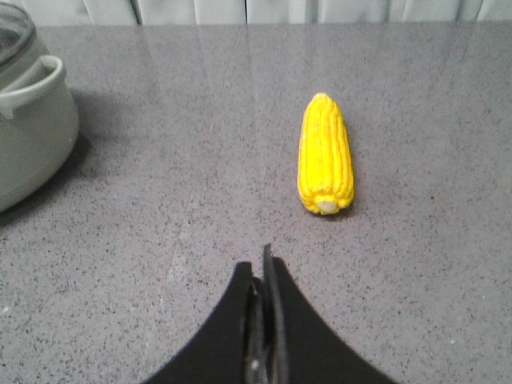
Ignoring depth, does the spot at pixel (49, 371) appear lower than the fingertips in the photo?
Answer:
Yes.
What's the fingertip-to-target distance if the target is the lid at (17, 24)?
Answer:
Around 42.8 centimeters.
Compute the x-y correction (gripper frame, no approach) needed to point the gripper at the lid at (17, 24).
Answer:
Left 24.8 centimeters, up 8.0 centimeters.
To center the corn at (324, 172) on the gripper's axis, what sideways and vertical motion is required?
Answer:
Right 5.9 centimeters, down 4.5 centimeters.
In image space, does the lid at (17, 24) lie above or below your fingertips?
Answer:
Above.
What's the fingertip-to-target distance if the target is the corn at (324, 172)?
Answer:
Around 25.0 centimeters.
